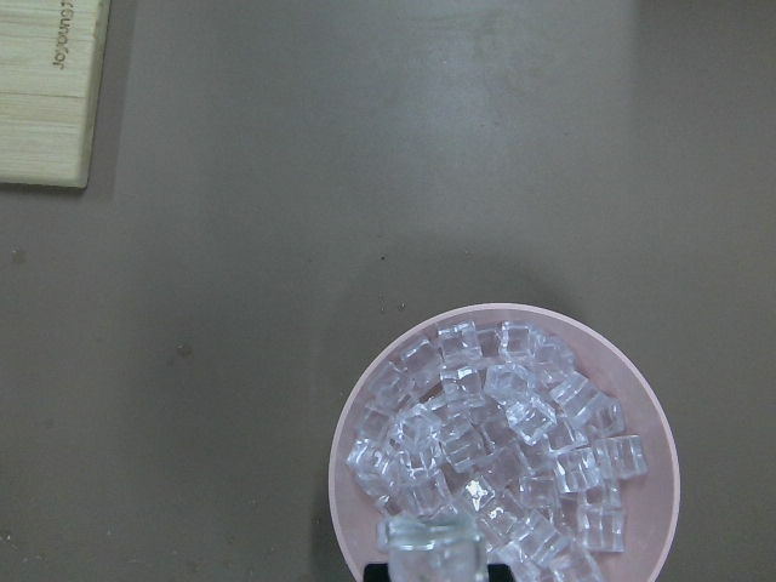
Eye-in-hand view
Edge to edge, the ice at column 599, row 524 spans 1.1 inches.
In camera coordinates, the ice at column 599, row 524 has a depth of 13.5 inches.
